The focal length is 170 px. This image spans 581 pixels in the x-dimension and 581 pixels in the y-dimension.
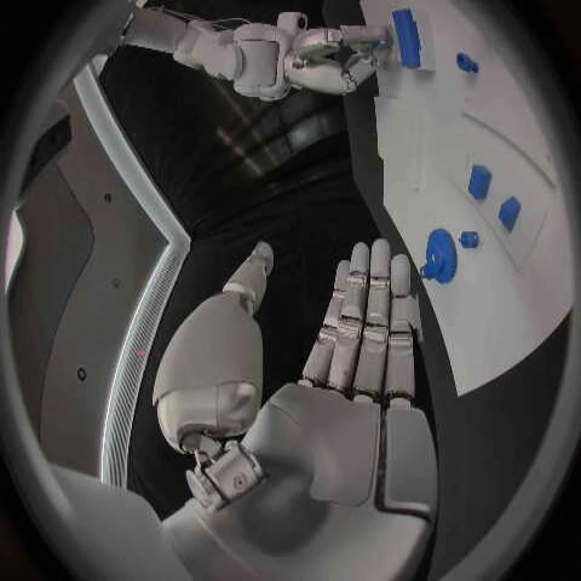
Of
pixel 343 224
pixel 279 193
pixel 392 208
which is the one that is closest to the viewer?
pixel 392 208

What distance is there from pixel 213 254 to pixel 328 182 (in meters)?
1.025

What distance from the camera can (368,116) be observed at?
278 millimetres

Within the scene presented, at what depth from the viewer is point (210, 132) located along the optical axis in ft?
2.911

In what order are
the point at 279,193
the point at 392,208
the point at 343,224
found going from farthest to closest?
the point at 279,193, the point at 343,224, the point at 392,208

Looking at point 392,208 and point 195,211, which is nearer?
point 392,208

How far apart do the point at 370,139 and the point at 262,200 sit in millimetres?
1107

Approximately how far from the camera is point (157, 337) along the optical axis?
113.9 cm

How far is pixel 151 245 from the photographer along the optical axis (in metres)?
1.185

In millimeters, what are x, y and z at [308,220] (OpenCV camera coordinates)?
(105, -354, 997)

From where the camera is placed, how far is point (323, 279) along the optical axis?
0.777 metres

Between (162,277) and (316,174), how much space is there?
1.531 metres

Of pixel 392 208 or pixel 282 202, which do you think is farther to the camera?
pixel 282 202

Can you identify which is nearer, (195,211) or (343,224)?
(343,224)

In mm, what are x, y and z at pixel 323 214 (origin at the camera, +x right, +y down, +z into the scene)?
(202, -380, 971)

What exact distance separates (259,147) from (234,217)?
58.3 cm

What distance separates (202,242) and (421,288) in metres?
1.693

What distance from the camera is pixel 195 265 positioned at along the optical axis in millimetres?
1327

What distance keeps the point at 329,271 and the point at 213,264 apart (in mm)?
909

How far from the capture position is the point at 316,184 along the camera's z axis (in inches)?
44.98

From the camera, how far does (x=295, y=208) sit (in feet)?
3.603

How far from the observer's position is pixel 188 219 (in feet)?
4.852

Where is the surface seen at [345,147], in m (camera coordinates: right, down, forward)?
(0.382, -0.811, 0.949)
